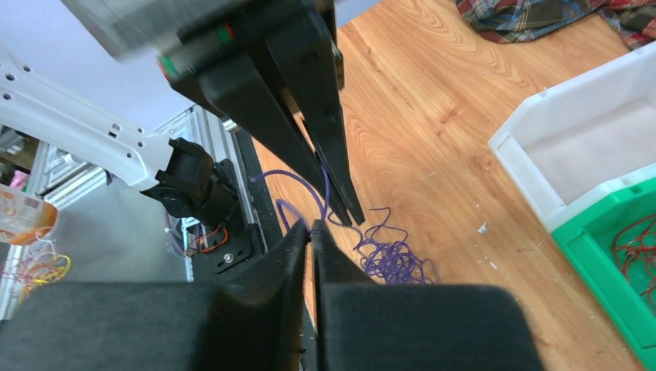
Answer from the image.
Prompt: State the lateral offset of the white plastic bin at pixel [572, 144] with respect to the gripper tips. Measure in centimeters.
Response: 28.5 centimeters to the right

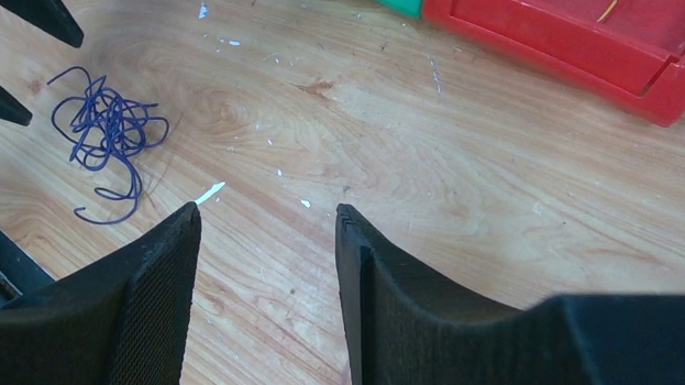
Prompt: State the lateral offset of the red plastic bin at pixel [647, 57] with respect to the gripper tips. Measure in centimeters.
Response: 14.8 centimeters to the right

